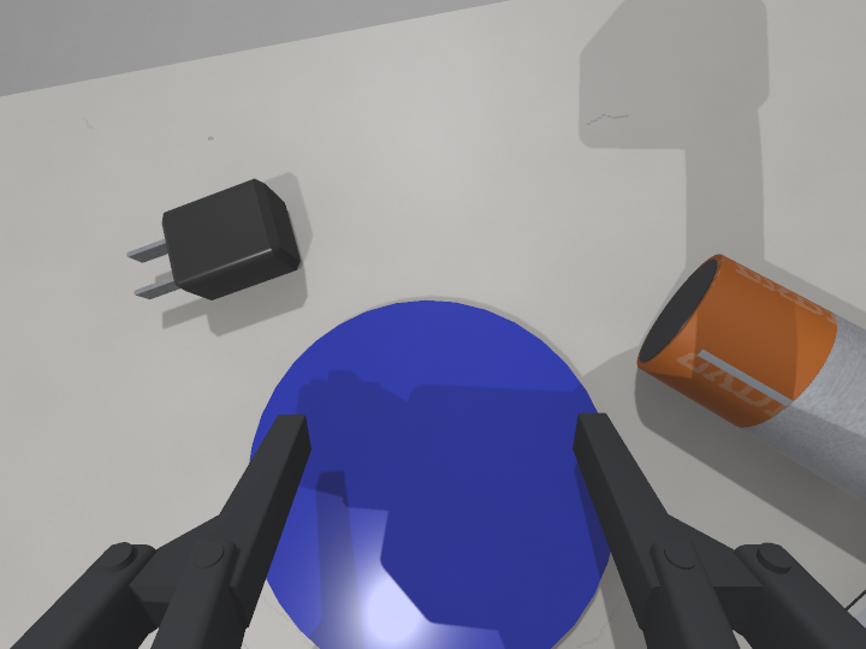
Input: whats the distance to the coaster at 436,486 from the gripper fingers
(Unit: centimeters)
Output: 2.2
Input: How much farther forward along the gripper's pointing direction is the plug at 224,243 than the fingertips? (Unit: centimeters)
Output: 3.8
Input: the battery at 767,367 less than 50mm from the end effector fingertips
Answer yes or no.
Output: no
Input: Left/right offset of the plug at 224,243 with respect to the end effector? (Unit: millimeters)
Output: left 62
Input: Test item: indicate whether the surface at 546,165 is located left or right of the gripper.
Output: right
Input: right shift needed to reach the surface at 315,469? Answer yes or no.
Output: no
